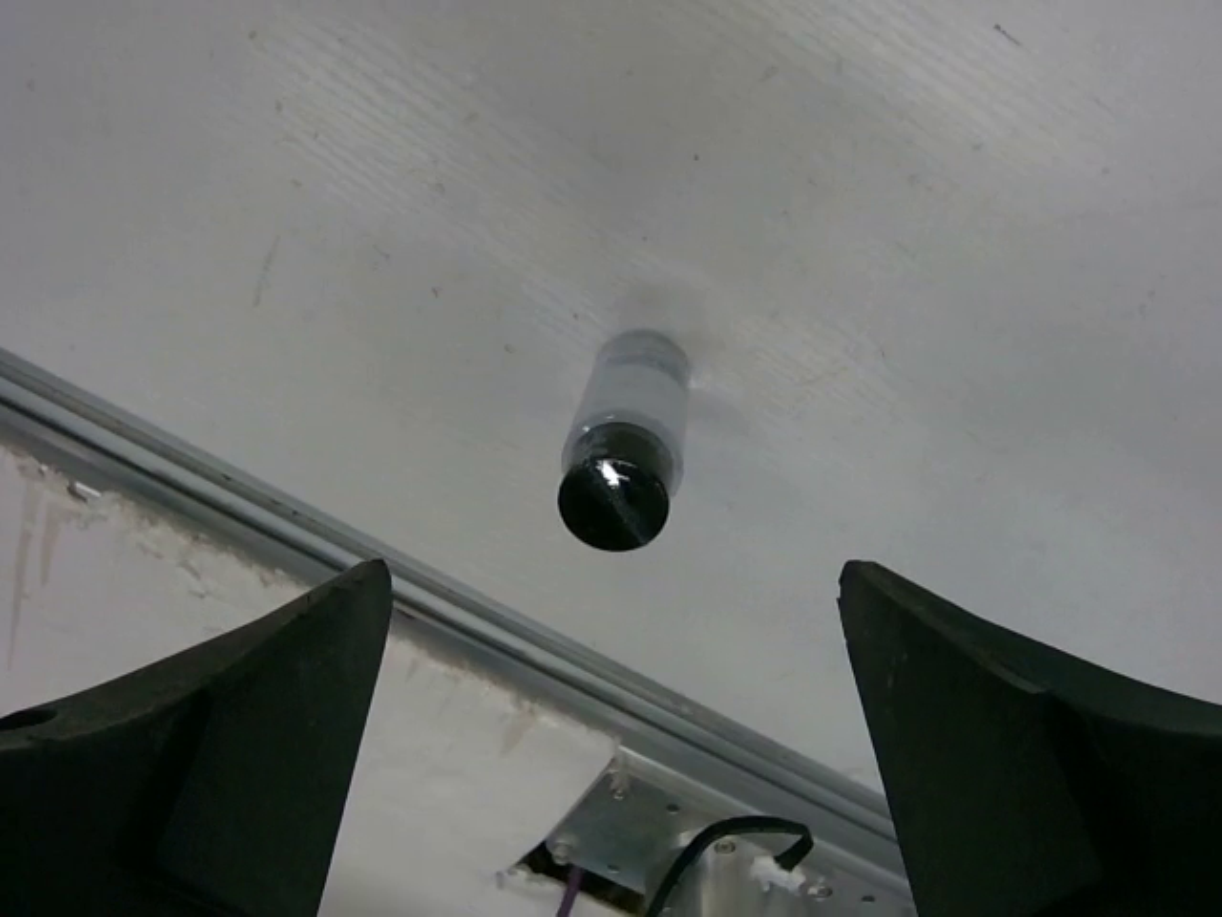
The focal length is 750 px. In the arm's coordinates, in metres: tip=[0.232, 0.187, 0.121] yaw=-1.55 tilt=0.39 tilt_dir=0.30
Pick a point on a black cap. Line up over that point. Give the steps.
Black cap: at (613, 501)
Going straight down, the gripper lands at: (631, 478)
Offset right in the picture ≈ -0.004 m
Offset up in the picture ≈ -0.006 m
Picture right, in the arm's axes = (cos(yaw), sin(yaw)) = (cos(-1.55), sin(-1.55)) = (0.021, -1.000)
Picture up, in the arm's axes = (-sin(yaw), cos(yaw)) = (1.000, 0.021)
Move = offset right · picture right + offset up · picture up = -0.004 · (0.021, -1.000) + (-0.006) · (1.000, 0.021) = (-0.006, 0.004) m
Target = tip + move = (0.232, 0.187) + (-0.006, 0.004) = (0.226, 0.191) m
Length of the move = √((-0.006)² + 0.004²) = 0.007 m
Already lined up (within 0.02 m)? 0.007 < 0.02, so yes
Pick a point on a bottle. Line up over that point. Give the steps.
Bottle: at (625, 438)
Going straight down, the gripper lands at: (631, 478)
Offset right in the picture ≈ -0.002 m
Offset up in the picture ≈ 0.006 m
Picture right, in the arm's axes = (cos(yaw), sin(yaw)) = (cos(-1.55), sin(-1.55)) = (0.021, -1.000)
Picture up, in the arm's axes = (-sin(yaw), cos(yaw)) = (1.000, 0.021)
Move = offset right · picture right + offset up · picture up = -0.002 · (0.021, -1.000) + 0.006 · (1.000, 0.021) = (0.006, 0.002) m
Target = tip + move = (0.232, 0.187) + (0.006, 0.002) = (0.238, 0.189) m
Length of the move = √(0.006² + 0.002²) = 0.006 m
Already lined up (within 0.02 m)? 0.006 < 0.02, so yes
